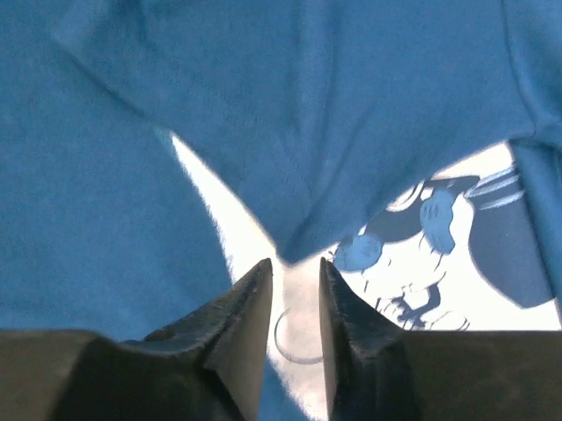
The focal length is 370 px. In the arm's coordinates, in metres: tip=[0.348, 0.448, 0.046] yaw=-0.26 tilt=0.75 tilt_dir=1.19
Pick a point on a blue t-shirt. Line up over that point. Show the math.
Blue t-shirt: pixel (322, 107)
Spot straight below the gripper: (291, 257)
Gap right in the picture ≈ 0.014 m
Gap up in the picture ≈ 0.066 m
Picture right, in the arm's axes = (cos(yaw), sin(yaw)) = (cos(-0.26), sin(-0.26)) = (0.966, -0.257)
Picture up, in the arm's axes = (-sin(yaw), cos(yaw)) = (0.257, 0.966)
Move = gap right × picture right + gap up × picture up = 0.014 × (0.966, -0.257) + 0.066 × (0.257, 0.966) = (0.030, 0.060) m
Target = tip + move = (0.348, 0.448) + (0.030, 0.060) = (0.378, 0.508) m
Length of the move = √(0.030² + 0.060²) = 0.067 m
Lined up to begin with (within 0.02 m)? 0.067 ≥ 0.02, so no
